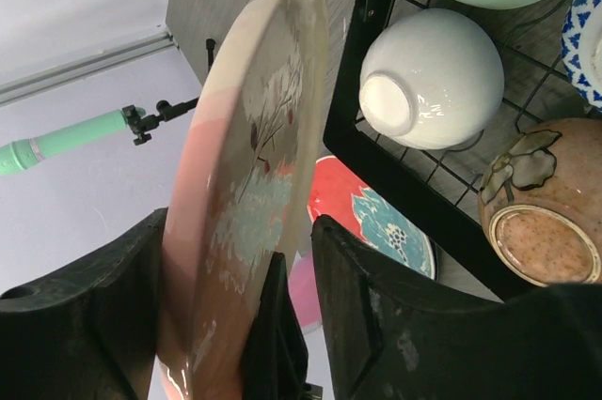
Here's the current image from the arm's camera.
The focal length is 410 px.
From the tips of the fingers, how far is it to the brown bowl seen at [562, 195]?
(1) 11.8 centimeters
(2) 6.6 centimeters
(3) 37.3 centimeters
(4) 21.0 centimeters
4

